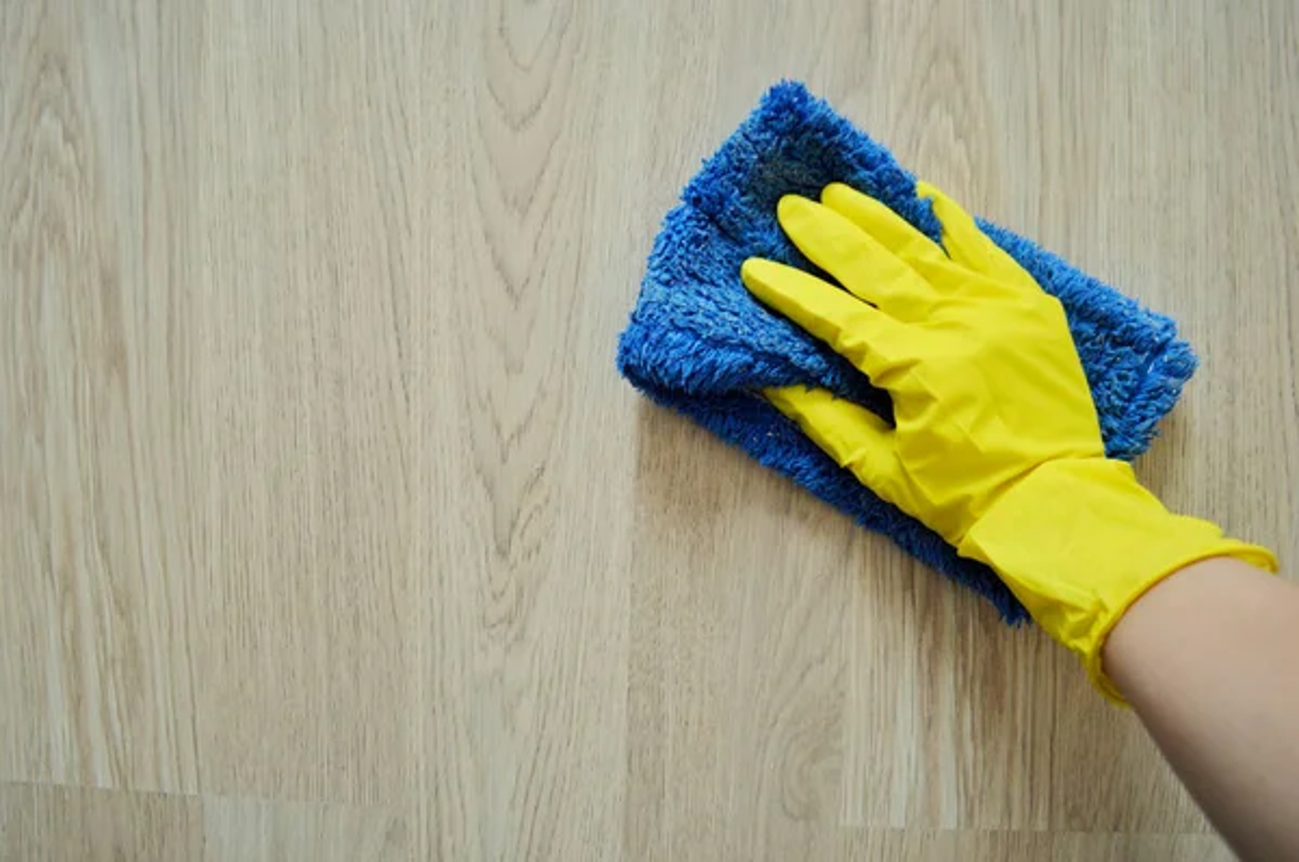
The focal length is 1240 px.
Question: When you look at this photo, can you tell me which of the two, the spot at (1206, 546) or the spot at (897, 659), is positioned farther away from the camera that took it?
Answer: The spot at (897, 659).

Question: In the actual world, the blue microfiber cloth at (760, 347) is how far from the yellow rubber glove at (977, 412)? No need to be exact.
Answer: 10 centimeters.

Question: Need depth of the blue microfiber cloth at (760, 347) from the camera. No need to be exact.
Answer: 56 centimeters.

